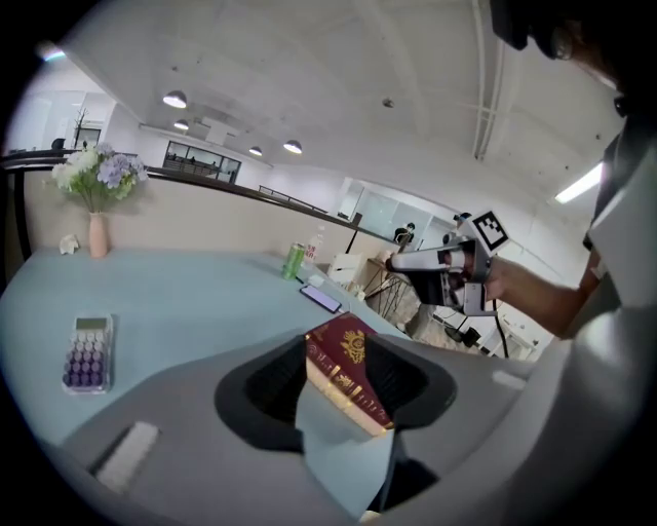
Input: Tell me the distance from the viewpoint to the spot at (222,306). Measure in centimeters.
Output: Approx. 33.6 cm
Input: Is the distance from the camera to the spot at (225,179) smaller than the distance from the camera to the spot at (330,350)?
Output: No
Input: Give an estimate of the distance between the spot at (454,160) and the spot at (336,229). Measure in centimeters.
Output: Approx. 352.4 cm
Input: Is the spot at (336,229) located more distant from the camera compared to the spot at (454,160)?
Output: No
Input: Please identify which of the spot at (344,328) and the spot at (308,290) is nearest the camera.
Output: The spot at (344,328)
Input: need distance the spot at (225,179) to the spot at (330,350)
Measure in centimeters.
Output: Approx. 709.1 cm
